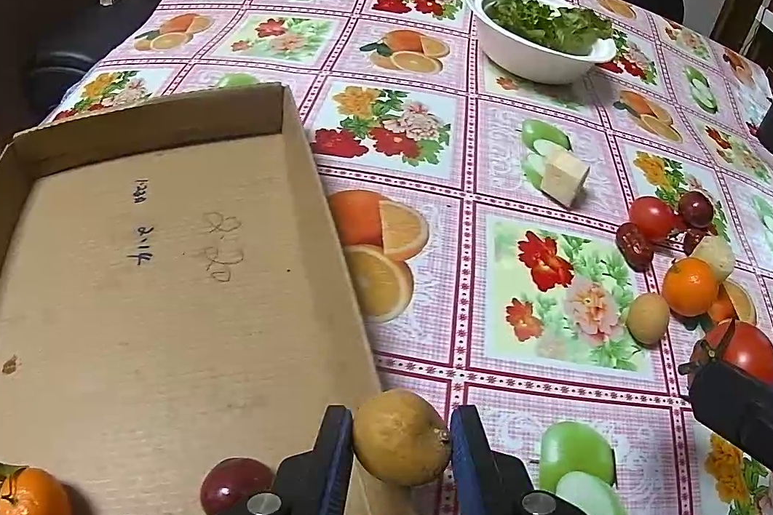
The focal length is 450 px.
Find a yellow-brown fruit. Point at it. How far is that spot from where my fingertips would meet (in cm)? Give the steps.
Where the fingertips would meet: pixel (398, 420), depth ≈ 13.1 cm
Yellow-brown fruit: pixel (401, 438), depth ≈ 10.7 cm
Ahead = object depth − fingertip depth = 10.7 − 13.1 = -2.4 cm
Right of the fingertips ≈ 0.1 cm
Down from the fingertips ≈ -0.2 cm
Total distance = √(ahead² + right² + down²) = √((-2.4)² + 0.1² + (-0.2)²) = 2.4 cm
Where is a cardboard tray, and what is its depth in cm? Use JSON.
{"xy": [132, 292], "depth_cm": 19.7}
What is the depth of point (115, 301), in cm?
19.3
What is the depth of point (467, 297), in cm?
22.9
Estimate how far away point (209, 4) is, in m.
0.386
